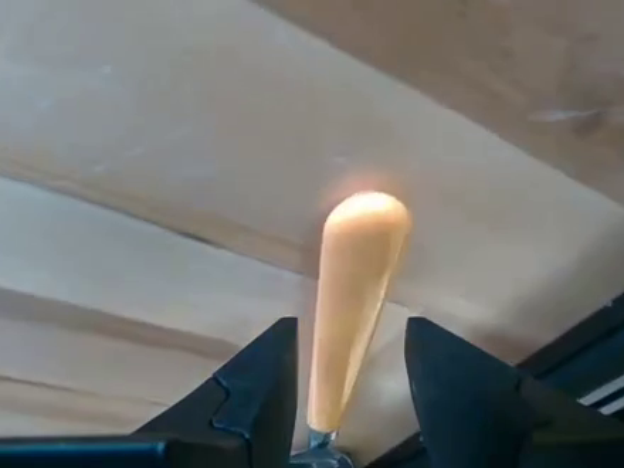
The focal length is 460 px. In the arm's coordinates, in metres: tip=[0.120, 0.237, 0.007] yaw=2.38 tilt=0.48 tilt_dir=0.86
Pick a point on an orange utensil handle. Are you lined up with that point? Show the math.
Orange utensil handle: pixel (358, 284)
Going straight down, the gripper lands at: (348, 293)
Gap right in the picture ≈ 0.002 m
Gap up in the picture ≈ 0.003 m
Picture right, in the arm's axes = (cos(yaw), sin(yaw)) = (cos(2.38), sin(2.38)) = (-0.724, 0.690)
Picture up, in the arm's axes = (-sin(yaw), cos(yaw)) = (-0.690, -0.724)
Move = gap right × picture right + gap up × picture up = 0.002 × (-0.724, 0.690) + 0.003 × (-0.690, -0.724) = (-0.004, -0.001) m
Goal = tip + move = (0.120, 0.237) + (-0.004, -0.001) = (0.116, 0.236) m
Distance to move = √((-0.004)² + (-0.001)²) = 0.004 m
Lined up (within 0.02 m)? 0.004 < 0.02, so yes
